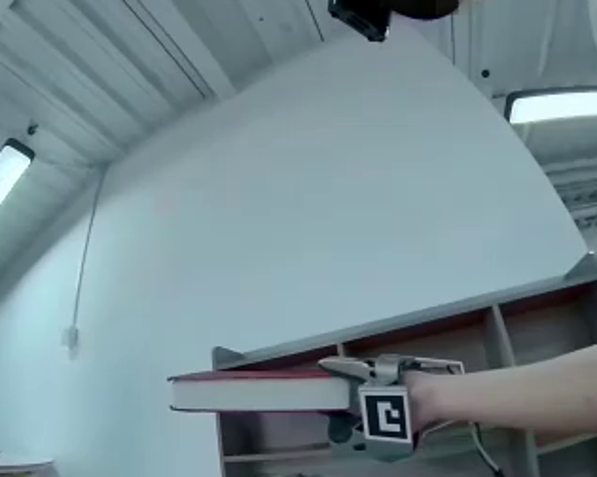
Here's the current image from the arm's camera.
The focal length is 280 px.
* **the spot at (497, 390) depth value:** 20.4 cm.
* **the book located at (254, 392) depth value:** 32.3 cm.
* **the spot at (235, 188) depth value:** 113.5 cm.
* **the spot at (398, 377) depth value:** 27.7 cm.
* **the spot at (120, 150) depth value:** 187.2 cm.
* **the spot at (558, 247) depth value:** 59.4 cm.
